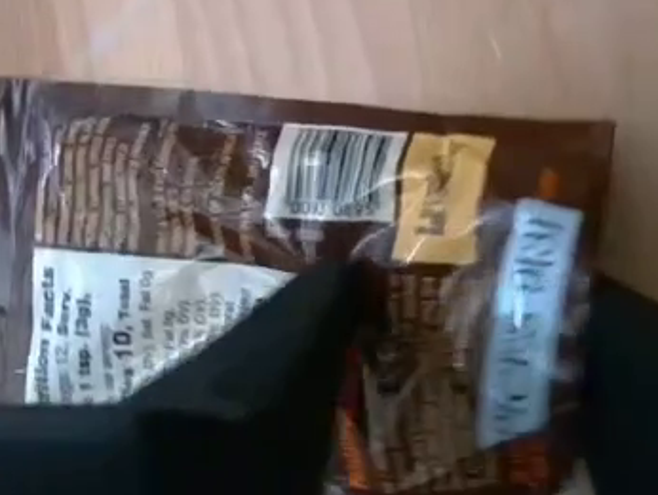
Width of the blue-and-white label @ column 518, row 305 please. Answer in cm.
The true width of the blue-and-white label @ column 518, row 305 is 1.1 centimetres.

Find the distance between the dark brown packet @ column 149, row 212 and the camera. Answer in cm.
Along the camera's viewing axis, the dark brown packet @ column 149, row 212 is 10.7 centimetres out.

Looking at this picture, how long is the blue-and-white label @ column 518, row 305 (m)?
Tip to tip, the blue-and-white label @ column 518, row 305 measures about 0.035 metres.

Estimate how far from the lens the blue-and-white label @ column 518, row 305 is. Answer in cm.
The distance between the lens and the blue-and-white label @ column 518, row 305 is 8.7 centimetres.

